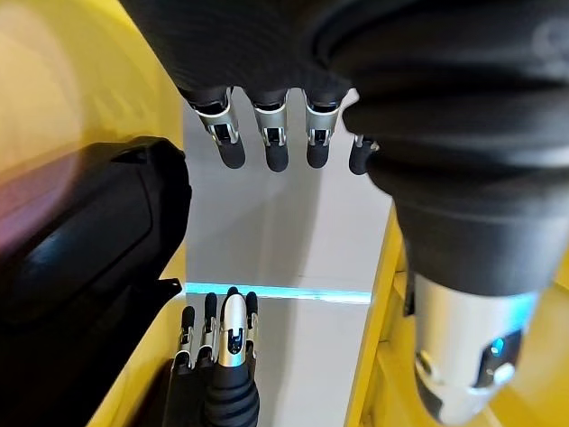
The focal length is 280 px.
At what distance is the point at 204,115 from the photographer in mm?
144

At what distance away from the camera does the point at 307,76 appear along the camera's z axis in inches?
2.99

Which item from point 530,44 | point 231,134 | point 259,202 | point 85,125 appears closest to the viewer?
point 530,44

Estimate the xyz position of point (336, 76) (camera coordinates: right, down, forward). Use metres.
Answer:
(0.012, -0.031, 0.066)

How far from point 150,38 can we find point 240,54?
2.5 centimetres

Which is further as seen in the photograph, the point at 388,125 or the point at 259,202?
the point at 259,202

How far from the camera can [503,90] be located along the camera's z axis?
3.9 cm

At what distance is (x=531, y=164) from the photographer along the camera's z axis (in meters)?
0.04

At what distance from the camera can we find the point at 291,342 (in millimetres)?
706

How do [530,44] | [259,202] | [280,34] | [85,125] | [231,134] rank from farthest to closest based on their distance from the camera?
[259,202], [85,125], [231,134], [280,34], [530,44]

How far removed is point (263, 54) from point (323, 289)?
0.63 m

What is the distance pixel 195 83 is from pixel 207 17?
0.084 feet

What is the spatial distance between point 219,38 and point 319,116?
0.278ft

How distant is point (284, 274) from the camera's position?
0.64m

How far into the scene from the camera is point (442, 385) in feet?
0.18

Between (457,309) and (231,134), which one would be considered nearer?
(457,309)

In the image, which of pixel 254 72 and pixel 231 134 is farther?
pixel 231 134

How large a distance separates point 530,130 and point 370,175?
28 mm

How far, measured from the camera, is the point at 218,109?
0.14 m

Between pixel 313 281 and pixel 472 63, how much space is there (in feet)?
2.08

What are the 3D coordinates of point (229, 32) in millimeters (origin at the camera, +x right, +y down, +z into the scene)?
(-12, -41, 67)

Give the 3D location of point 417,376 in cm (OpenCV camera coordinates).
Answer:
(2.9, 3.6, 5.9)

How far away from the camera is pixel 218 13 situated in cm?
6.6
